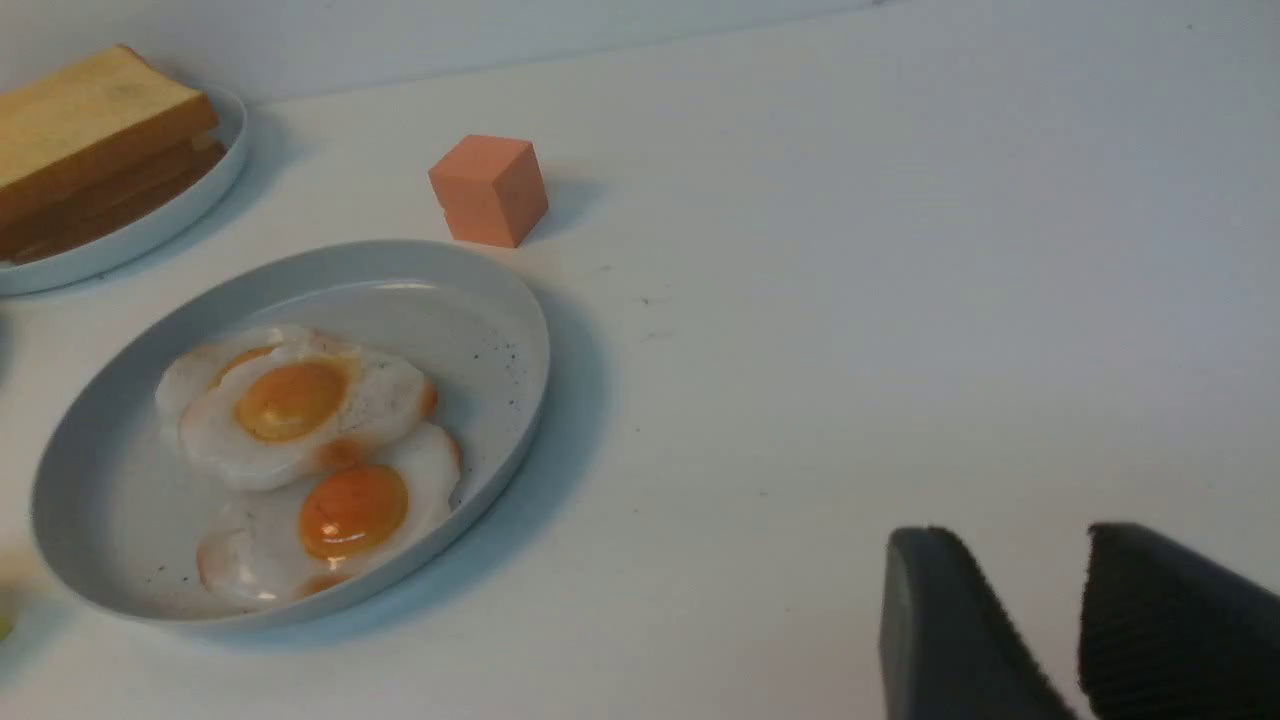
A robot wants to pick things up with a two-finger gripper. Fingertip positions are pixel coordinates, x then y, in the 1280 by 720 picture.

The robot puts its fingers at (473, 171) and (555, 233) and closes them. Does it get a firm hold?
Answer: Yes

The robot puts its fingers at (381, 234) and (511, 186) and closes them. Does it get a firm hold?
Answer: No

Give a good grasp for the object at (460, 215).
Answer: [[430, 234], [560, 185]]

